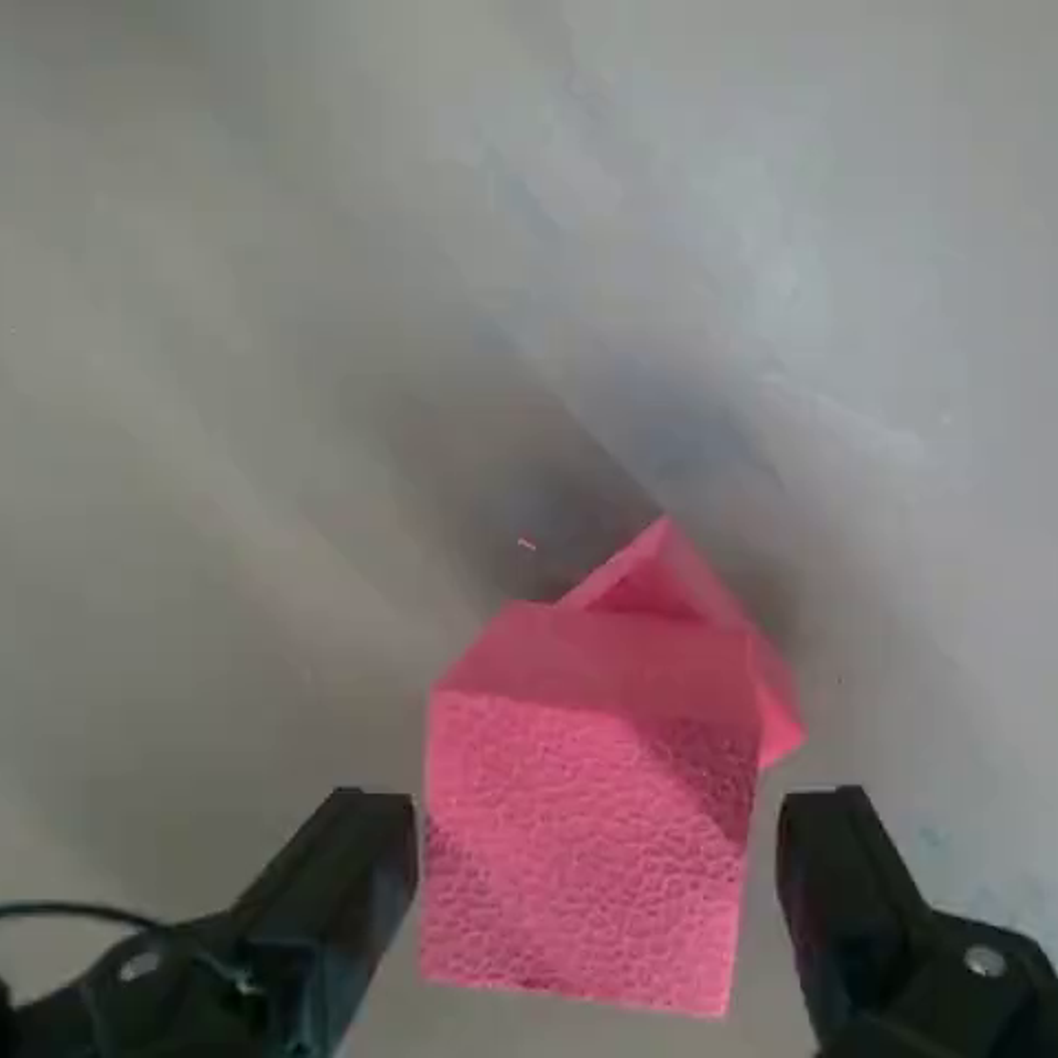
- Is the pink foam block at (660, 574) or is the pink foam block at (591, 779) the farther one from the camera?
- The pink foam block at (660, 574)
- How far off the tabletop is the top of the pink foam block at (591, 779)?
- 12.6 cm
